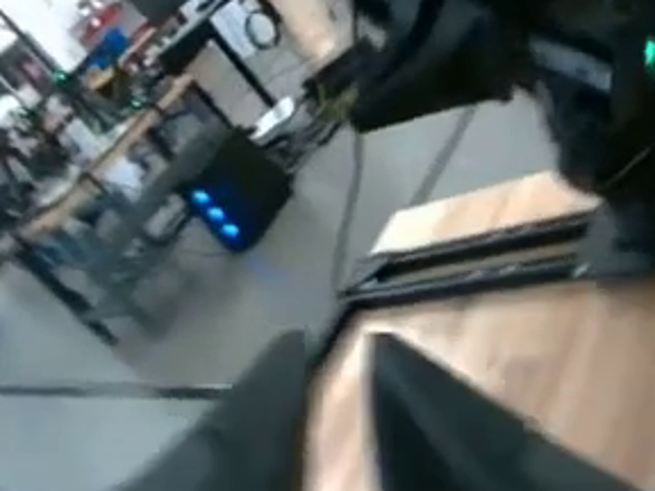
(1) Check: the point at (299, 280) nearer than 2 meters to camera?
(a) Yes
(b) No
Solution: (b) No
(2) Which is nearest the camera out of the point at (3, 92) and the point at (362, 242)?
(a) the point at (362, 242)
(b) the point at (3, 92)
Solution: (a) the point at (362, 242)
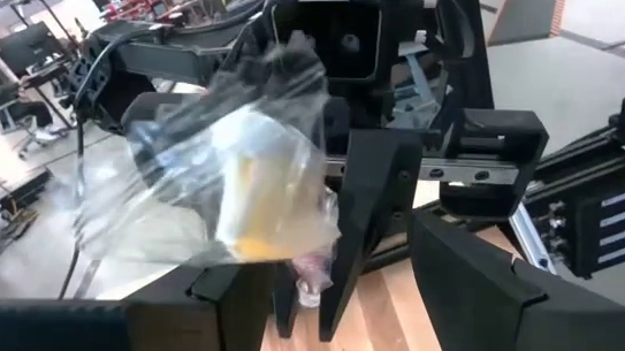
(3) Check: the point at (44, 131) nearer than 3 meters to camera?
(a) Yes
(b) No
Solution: (b) No
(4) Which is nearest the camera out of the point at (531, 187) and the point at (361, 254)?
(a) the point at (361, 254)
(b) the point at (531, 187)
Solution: (a) the point at (361, 254)
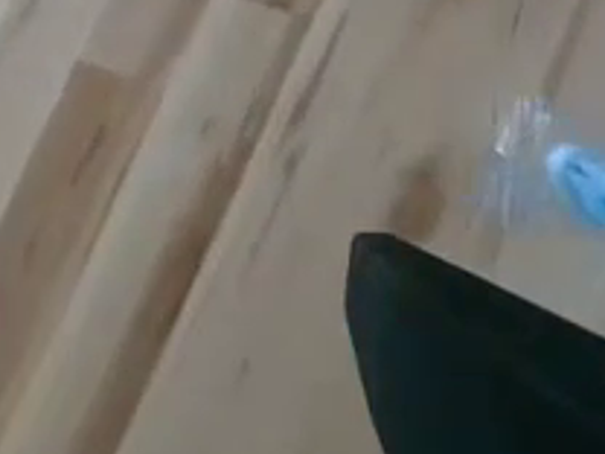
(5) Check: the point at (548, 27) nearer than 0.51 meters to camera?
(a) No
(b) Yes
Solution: (b) Yes
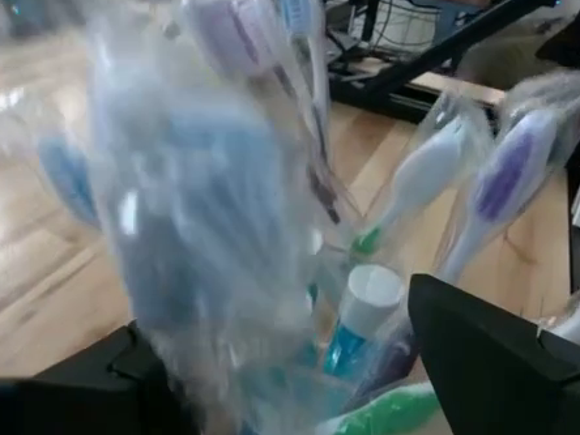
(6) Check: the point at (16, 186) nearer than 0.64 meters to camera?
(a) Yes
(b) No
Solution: (a) Yes
